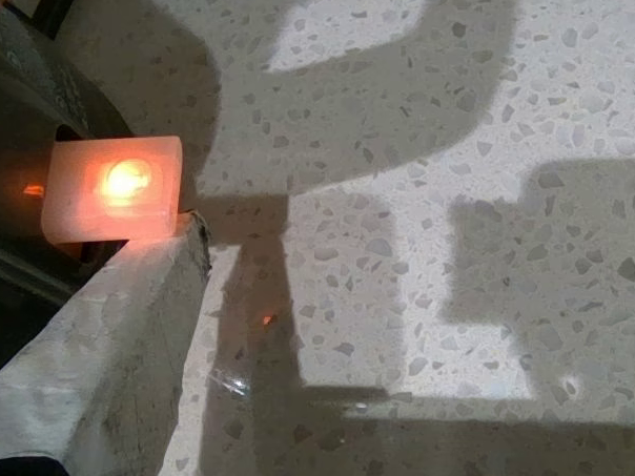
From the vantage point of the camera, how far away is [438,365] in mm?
141

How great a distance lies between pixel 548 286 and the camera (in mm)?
142

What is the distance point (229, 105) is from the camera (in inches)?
6.85

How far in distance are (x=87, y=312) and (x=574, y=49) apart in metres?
0.123

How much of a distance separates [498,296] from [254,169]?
0.065 meters

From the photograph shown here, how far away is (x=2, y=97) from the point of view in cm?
11.5

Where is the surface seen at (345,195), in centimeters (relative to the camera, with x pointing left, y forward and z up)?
(-0.7, 15.9, 0.9)

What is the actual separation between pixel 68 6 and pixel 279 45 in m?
0.061

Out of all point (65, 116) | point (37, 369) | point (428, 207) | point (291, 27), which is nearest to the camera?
point (37, 369)

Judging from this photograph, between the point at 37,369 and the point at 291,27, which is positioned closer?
the point at 37,369

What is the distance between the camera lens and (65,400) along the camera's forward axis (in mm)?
89

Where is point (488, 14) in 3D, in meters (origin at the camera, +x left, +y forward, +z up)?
(-0.043, 0.168, 0.056)

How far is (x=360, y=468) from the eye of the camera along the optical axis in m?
0.137

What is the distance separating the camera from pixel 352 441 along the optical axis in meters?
0.139

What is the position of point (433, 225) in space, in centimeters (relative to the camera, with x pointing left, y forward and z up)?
(-2.6, 15.2, 0.3)

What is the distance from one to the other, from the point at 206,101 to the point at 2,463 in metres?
0.112

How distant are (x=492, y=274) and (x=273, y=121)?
65mm

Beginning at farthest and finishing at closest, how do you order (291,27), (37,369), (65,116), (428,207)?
(291,27) → (428,207) → (65,116) → (37,369)

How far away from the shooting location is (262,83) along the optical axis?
0.174m

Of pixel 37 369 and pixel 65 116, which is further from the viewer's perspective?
pixel 65 116

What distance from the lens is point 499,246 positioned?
14.7 centimetres

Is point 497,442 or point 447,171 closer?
point 497,442

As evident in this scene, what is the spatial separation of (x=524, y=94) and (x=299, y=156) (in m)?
0.055
